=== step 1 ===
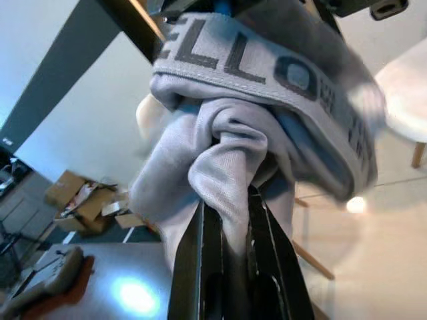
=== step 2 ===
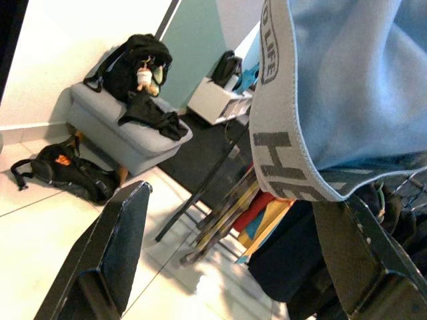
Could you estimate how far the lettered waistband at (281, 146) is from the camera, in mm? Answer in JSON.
{"result_mm": 85}
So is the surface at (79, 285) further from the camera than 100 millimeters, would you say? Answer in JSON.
{"result": false}
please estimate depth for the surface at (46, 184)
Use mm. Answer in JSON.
{"result_mm": 1001}
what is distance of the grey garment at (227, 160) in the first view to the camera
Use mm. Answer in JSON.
{"result_mm": 84}
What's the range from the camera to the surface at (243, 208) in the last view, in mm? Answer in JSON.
{"result_mm": 1010}
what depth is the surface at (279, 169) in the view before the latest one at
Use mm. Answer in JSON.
{"result_mm": 110}
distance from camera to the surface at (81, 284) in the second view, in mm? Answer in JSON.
{"result_mm": 66}
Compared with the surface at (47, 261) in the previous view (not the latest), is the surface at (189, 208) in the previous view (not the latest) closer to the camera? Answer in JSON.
{"result": true}
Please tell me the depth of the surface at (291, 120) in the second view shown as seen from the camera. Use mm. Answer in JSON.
{"result_mm": 81}
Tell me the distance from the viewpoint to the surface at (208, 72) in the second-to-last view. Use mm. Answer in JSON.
{"result_mm": 98}
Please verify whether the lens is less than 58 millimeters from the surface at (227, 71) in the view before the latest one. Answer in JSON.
{"result": false}
